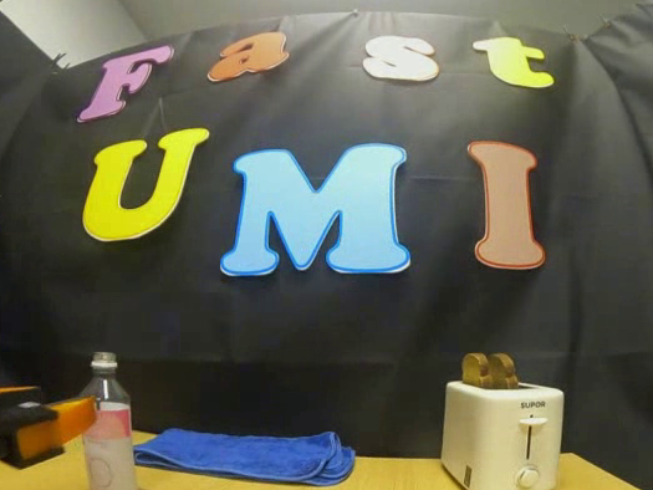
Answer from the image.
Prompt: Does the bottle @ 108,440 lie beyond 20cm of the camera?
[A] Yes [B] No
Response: A

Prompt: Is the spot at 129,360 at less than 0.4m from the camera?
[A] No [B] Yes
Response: A

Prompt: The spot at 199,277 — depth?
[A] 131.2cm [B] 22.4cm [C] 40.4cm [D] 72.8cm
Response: D

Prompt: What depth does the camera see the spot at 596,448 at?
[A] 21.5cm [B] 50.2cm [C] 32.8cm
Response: B

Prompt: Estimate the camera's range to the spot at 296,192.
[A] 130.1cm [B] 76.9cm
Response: B

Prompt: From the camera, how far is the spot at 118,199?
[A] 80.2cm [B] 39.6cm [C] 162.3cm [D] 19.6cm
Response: A

